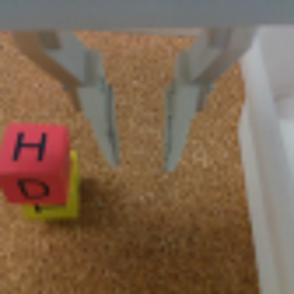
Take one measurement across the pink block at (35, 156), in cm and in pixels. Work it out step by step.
Actual span: about 4.2 cm
Opposite edges: (35, 127), (35, 201)
Span in the image = 201 - 127 = 74 px
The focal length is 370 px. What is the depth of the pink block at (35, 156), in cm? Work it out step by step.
Depth = focal length * actual span / span in the image = 370 * 4.2 / 74 = 21.0 cm
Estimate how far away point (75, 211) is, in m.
0.249
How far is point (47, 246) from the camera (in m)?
0.242
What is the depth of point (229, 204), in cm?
27.0
